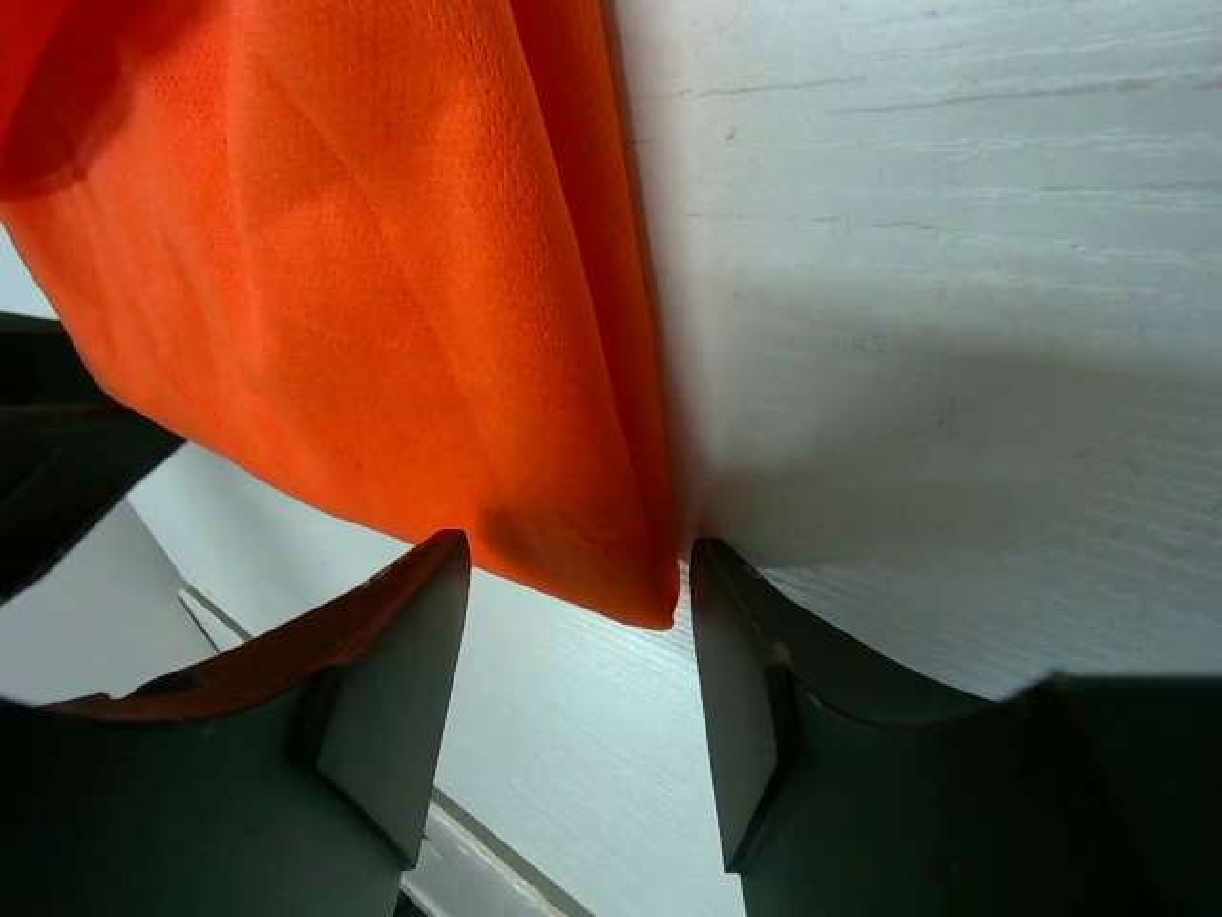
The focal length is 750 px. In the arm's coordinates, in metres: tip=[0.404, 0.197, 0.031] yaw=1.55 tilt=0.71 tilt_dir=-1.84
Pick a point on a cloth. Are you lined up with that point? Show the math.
Cloth: pixel (325, 230)
Going straight down, the gripper lands at: (580, 553)
Error right in the picture ≈ -0.045 m
Error up in the picture ≈ 0.058 m
Picture right, in the arm's axes = (cos(yaw), sin(yaw)) = (cos(1.55), sin(1.55)) = (0.021, 1.000)
Picture up, in the arm's axes = (-sin(yaw), cos(yaw)) = (-1.000, 0.021)
Move = error right * picture right + error up * picture up = -0.045 * (0.021, 1.000) + 0.058 * (-1.000, 0.021) = (-0.059, -0.044) m
Target = tip + move = (0.404, 0.197) + (-0.059, -0.044) = (0.345, 0.153) m
Distance to move = sqrt((-0.059)^2 + (-0.044)^2) = 0.074 m
Lined up (within 0.02 m)? 0.074 >= 0.02, so no
